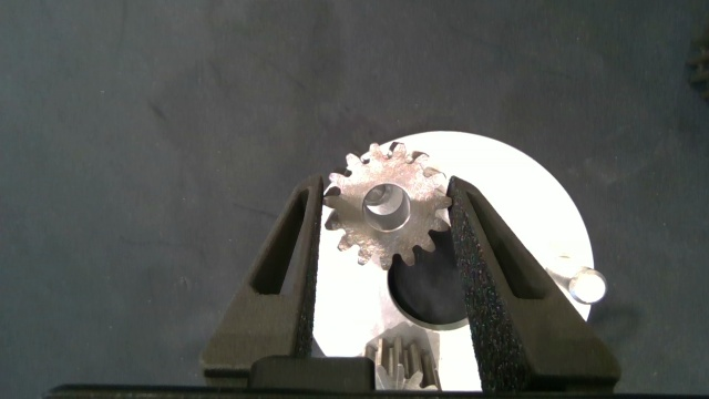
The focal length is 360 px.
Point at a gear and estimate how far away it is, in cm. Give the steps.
Position in the image: (394, 183)
Opposite edges: (329, 206), (448, 206)
Size in pixels = 448 - 329 = 119 px
Real size: about 3.7 cm
Distance = focal length * real size / size in pixels = 360 * 3.7 / 119 = 11.2 cm
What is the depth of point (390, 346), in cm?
17.1
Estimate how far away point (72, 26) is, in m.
0.185
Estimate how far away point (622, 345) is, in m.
0.172
